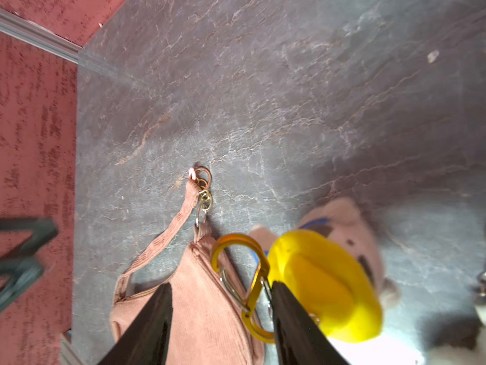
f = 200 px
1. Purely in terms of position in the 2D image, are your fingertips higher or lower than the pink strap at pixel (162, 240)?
Lower
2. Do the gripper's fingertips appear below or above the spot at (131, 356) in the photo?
Above
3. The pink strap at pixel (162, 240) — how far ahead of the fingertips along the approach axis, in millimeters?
170 mm
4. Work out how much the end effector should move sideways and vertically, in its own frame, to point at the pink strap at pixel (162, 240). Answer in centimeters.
Left: 8.5 cm, then down: 12.3 cm
